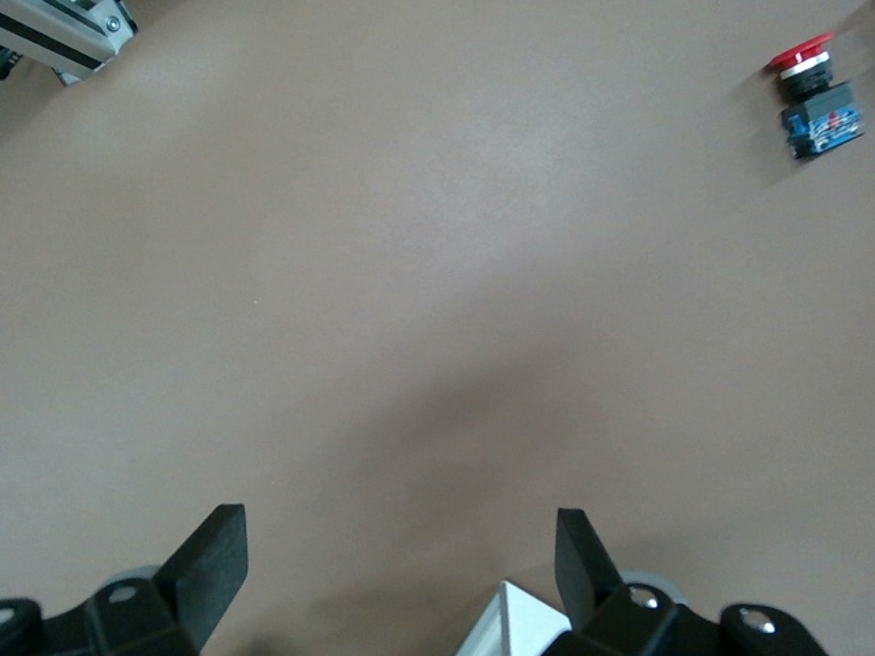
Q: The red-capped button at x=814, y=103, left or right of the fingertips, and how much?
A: Right: 280 millimetres.
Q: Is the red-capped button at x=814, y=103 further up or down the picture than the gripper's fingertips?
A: Up.
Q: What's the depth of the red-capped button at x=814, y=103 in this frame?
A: 374 millimetres.
